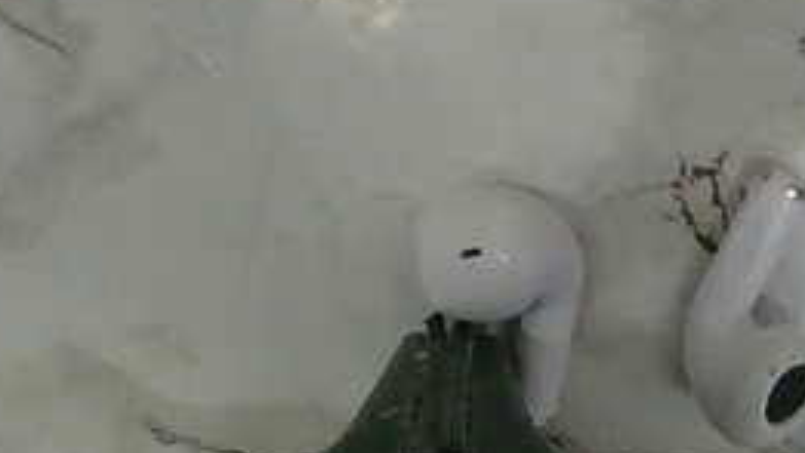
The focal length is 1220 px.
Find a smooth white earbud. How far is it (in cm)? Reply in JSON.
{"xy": [501, 254], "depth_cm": 14.0}
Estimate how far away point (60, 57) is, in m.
0.14
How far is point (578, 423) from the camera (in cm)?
15.4
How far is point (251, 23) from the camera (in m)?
0.14
